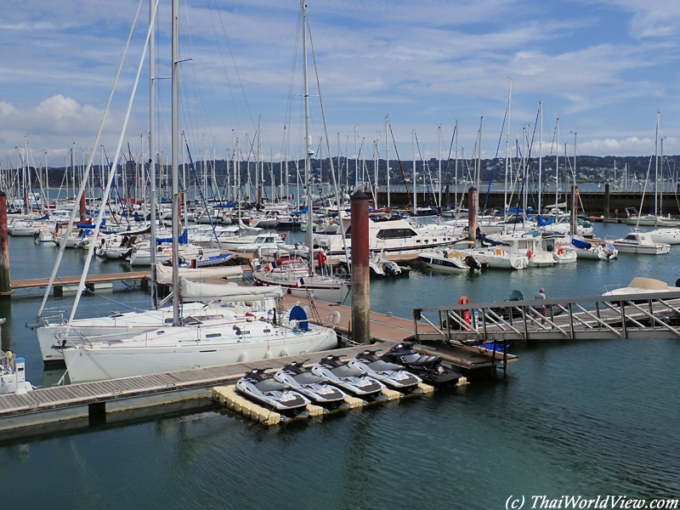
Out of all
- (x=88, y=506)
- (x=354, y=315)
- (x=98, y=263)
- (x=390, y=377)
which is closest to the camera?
(x=88, y=506)

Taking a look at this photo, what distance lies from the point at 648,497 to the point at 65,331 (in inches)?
710

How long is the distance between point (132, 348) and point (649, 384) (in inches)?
682

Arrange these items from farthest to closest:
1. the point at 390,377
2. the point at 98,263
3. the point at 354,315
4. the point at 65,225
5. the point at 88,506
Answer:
1. the point at 65,225
2. the point at 98,263
3. the point at 354,315
4. the point at 390,377
5. the point at 88,506

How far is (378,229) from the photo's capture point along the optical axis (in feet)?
188

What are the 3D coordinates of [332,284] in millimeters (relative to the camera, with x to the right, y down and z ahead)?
(-383, 1554, 36125)

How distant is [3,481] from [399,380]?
36.6 ft

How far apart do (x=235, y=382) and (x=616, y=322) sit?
15.1 meters

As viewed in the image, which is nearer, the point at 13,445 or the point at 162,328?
the point at 13,445

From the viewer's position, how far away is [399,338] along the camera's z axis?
2569cm

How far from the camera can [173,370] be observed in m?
22.2

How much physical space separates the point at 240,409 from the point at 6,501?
6.39 m

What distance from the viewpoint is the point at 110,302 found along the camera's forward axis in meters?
39.5

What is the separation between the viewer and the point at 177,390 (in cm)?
2011

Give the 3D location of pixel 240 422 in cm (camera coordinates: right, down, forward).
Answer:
(-281, 474, 1934)

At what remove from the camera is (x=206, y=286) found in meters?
25.8

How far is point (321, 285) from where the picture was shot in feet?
119

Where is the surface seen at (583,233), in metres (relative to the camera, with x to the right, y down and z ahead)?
(25.99, -2.31, 72.75)

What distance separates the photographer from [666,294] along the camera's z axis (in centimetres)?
1634

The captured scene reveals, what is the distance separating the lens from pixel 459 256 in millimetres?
53562

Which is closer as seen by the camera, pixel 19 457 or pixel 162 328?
pixel 19 457

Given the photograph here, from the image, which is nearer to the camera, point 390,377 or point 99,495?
point 99,495

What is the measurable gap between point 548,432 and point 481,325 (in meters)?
7.89
